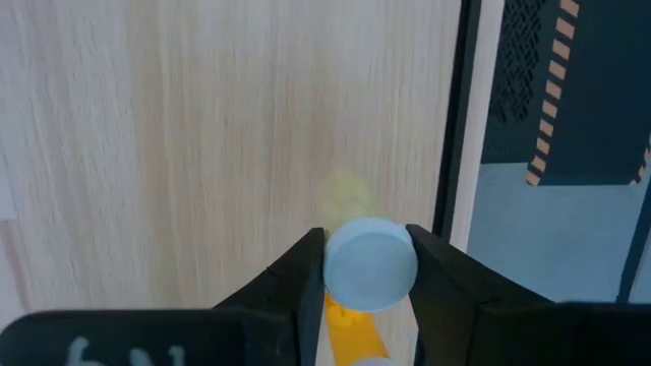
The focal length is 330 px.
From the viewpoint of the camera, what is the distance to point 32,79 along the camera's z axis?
0.129 meters

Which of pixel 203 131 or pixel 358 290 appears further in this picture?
pixel 203 131

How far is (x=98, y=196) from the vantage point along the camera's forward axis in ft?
0.473

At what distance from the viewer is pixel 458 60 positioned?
0.152 meters

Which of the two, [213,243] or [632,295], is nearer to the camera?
[213,243]

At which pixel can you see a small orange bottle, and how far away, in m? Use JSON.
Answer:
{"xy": [368, 266], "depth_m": 0.084}

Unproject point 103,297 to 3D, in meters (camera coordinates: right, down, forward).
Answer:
(-0.109, 0.055, 0.157)

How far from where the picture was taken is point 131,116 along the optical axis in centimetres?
13.7

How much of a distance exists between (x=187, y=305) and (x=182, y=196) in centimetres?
5.8

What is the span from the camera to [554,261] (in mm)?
1269

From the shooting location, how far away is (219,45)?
135mm

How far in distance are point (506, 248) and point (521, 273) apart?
14.5 cm

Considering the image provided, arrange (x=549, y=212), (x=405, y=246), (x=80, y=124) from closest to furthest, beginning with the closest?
1. (x=405, y=246)
2. (x=80, y=124)
3. (x=549, y=212)

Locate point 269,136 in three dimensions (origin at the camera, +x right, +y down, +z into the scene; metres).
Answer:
(-0.027, -0.022, 0.148)

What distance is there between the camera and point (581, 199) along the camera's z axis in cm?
121.0

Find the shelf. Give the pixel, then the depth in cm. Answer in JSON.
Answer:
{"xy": [203, 132], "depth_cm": 14.4}

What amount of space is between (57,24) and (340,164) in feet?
0.413

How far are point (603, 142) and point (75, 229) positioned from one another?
1.501m

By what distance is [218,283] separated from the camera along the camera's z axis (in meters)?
0.164
